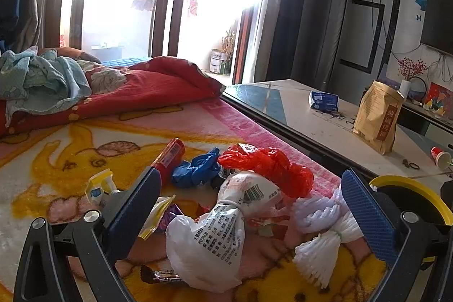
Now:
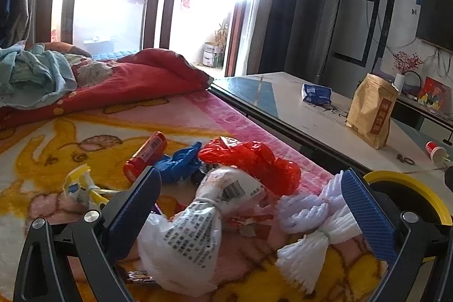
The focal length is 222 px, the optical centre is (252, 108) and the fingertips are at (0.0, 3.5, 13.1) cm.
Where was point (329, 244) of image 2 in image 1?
[341, 242]
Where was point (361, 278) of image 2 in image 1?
[370, 275]
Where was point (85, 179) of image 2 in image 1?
[108, 184]
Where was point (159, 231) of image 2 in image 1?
[190, 230]
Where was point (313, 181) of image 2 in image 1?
[324, 185]
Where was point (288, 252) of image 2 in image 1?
[305, 248]
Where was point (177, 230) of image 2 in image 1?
[206, 230]
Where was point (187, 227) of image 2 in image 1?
[215, 227]
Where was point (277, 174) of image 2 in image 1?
[292, 178]
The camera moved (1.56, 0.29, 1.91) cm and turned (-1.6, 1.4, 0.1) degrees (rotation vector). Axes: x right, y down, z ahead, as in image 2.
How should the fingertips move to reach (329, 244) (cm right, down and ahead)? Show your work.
Same point in image 1: (341, 242)
Lens distortion: too large to triangulate
Estimated depth ≈ 22.1 cm
Right of the camera ≈ 9.4 cm
Down from the camera ≈ 16.5 cm
Offset = (right, down, depth) − fingertips = (9.4, 16.5, 22.1) − (0.0, 3.5, 13.1) = (9.4, 13.0, 9.0) cm
Would the fingertips close on that exact spot? no
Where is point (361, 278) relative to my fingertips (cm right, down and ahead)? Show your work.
Same point in image 1: (370, 275)
Lens distortion: too large to triangulate
Estimated depth ≈ 17.2 cm
Right of the camera ≈ 12.4 cm
Down from the camera ≈ 19.3 cm
Offset = (right, down, depth) − fingertips = (12.4, 19.3, 17.2) − (0.0, 3.5, 13.1) = (12.4, 15.8, 4.1) cm
Would the fingertips close on that exact spot? no
